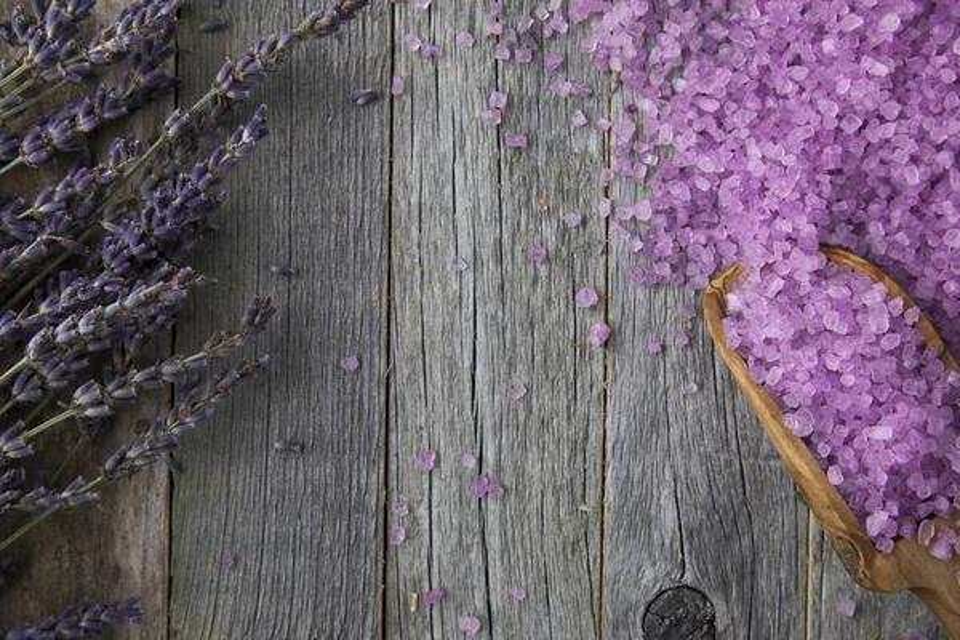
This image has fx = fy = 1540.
### How far off is the dried lavender sprig at 151,376 from whoever took this picture?
a) 25.9 inches b) 15.6 inches
b

